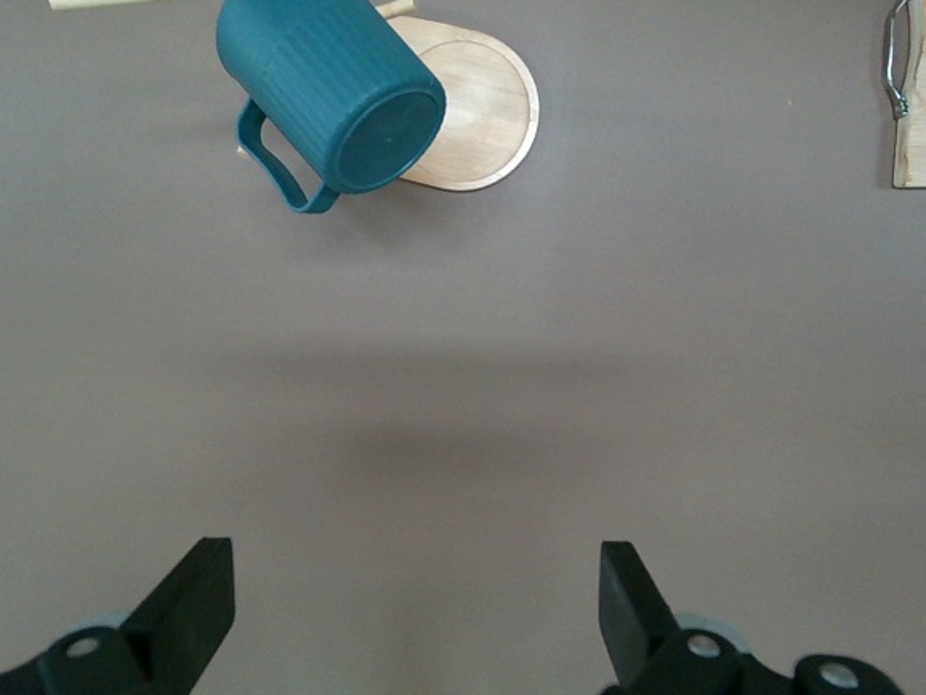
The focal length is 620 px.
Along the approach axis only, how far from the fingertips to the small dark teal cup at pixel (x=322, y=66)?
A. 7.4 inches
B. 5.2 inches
B.
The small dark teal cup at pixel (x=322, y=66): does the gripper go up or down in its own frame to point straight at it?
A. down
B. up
B.
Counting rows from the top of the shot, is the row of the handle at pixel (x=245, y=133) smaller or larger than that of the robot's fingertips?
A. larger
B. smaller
B.
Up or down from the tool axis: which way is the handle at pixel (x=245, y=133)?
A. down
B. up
B.
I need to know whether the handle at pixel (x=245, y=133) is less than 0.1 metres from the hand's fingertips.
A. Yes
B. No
B.
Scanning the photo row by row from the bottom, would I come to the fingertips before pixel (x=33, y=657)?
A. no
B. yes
A.
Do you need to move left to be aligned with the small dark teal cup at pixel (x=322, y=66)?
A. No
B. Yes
B.
